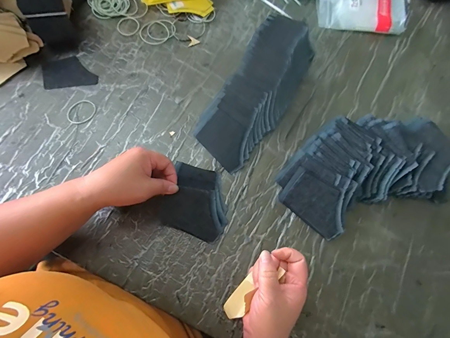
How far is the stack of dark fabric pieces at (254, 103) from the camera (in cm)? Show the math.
Edge pixels: (303, 22), (215, 159)
True size ~ 28.0 cm
Size in the image = sqrt((303 - 215)**2 + (159 - 22)**2) = 163 px
Focal length ~ 250 px
Depth = focal length * true size / size in the image = 250 * 28.0 / 163 = 42.9 cm
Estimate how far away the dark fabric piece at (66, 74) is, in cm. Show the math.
Edge pixels: (43, 82), (98, 76)
True size ~ 10.0 cm
Size in the image = sqrt((98 - 43)**2 + (82 - 76)**2) = 55 px
Depth = focal length * true size / size in the image = 250 * 10.0 / 55 = 45.5 cm
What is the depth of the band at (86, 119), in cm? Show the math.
Edge pixels: (66, 112), (96, 112)
True size ~ 5.1 cm
Size in the image = 96 - 66 = 30 px
Depth = focal length * true size / size in the image = 250 * 5.1 / 30 = 42.5 cm
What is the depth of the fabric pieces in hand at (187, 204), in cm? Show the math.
Edge pixels: (151, 200), (223, 229)
True size ~ 12.1 cm
Size in the image = sqrt((223 - 151)**2 + (229 - 200)**2) = 78 px
Depth = focal length * true size / size in the image = 250 * 12.1 / 78 = 38.8 cm
